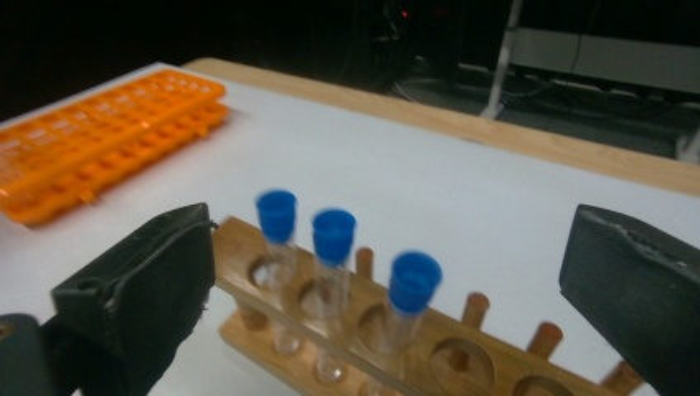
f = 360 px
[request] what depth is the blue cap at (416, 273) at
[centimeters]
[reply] Its depth is about 11.9 centimeters.
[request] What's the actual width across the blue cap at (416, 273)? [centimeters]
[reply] Around 1.4 centimeters across.
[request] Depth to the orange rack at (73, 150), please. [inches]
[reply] 13.1 inches, roughly.
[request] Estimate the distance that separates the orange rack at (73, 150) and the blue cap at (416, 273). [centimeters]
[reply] About 35.9 centimeters apart.
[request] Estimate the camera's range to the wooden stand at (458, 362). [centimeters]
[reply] About 13.6 centimeters.
